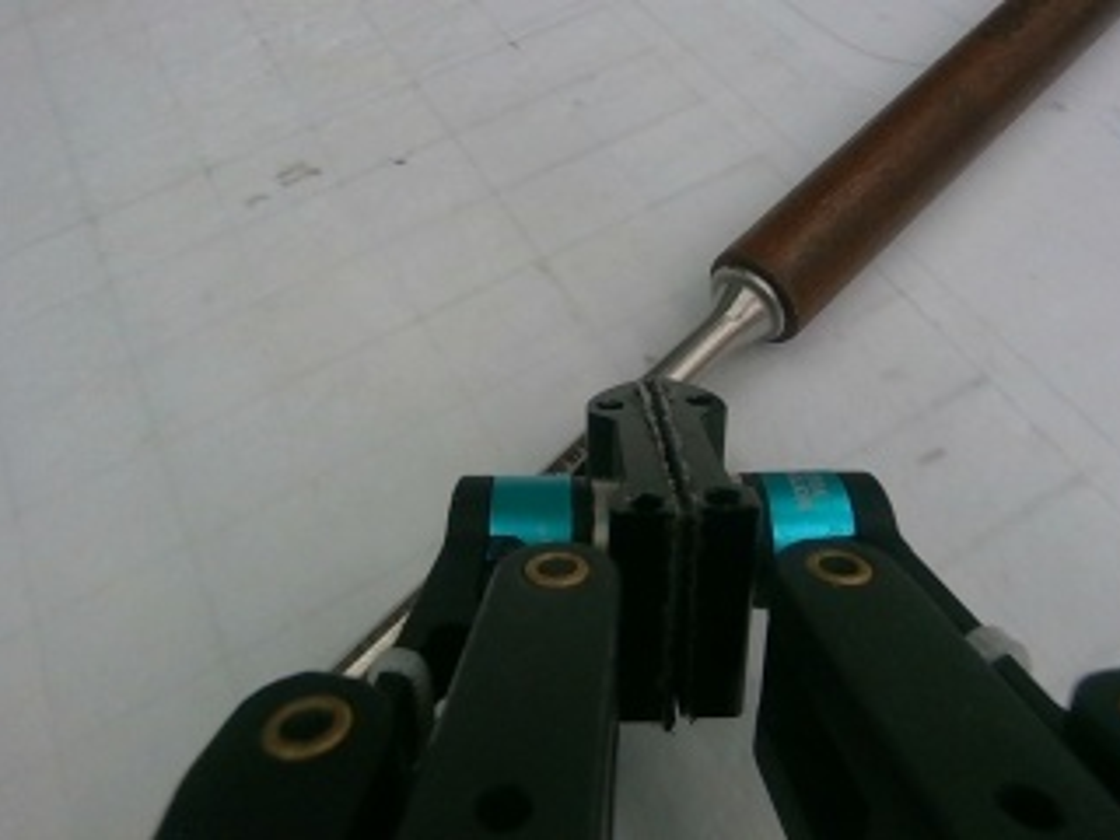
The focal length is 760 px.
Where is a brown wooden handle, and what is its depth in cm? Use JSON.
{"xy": [852, 204], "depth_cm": 12.1}
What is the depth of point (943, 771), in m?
0.047
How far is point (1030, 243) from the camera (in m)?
0.126
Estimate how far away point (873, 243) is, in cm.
12.4
